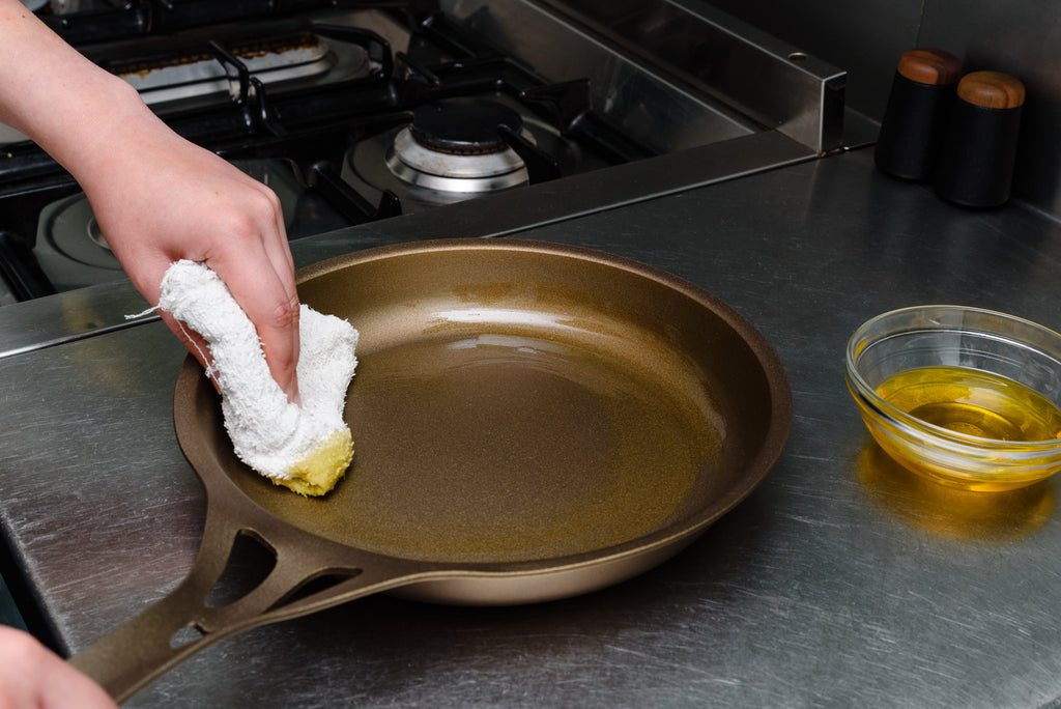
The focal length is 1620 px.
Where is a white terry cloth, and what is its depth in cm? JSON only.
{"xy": [260, 394], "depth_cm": 75.1}
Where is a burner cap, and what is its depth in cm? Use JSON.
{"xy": [462, 125], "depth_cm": 108.1}
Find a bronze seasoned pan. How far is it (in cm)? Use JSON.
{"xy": [485, 441], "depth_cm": 80.4}
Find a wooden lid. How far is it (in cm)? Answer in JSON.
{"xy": [929, 67], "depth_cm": 100.5}
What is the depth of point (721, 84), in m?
1.14
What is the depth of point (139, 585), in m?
0.74
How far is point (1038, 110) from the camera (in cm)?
101.3
